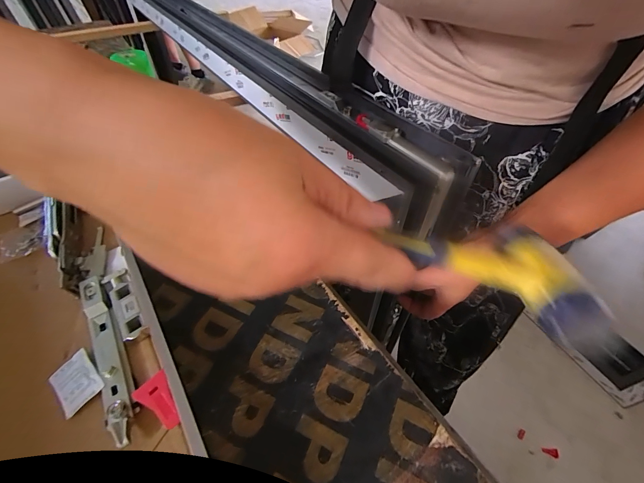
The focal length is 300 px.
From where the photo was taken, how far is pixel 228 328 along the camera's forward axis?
239 millimetres

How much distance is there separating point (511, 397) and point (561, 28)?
1.102 meters

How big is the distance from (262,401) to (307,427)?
0.034m

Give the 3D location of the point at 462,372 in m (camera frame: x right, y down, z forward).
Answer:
(0.262, 0.246, 0.570)

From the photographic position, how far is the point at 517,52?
0.731 ft

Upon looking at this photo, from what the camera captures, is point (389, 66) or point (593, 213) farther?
point (389, 66)

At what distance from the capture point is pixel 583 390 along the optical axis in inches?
38.28

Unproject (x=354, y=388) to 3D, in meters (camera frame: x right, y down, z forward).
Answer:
(0.023, 0.101, 0.209)

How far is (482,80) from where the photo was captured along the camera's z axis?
0.247 metres

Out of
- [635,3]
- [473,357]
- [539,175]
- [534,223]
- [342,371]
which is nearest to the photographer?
[635,3]

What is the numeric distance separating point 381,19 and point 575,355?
124.0cm

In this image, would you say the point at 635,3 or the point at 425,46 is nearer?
the point at 635,3

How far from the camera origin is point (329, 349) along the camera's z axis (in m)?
0.228

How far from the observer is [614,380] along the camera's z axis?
0.932 m

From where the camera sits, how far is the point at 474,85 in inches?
9.93

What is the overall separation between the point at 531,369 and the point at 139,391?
3.944 ft

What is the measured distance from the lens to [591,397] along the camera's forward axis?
95.7cm

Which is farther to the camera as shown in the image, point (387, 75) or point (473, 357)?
point (473, 357)

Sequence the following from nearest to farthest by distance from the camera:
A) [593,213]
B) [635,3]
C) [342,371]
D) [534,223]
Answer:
[635,3] < [342,371] < [593,213] < [534,223]

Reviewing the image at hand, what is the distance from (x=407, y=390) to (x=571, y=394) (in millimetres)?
1124

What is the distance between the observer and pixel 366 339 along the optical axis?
0.763 feet

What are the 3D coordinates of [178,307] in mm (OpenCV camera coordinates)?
(-120, 55, 255)

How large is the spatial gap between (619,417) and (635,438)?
0.055 meters
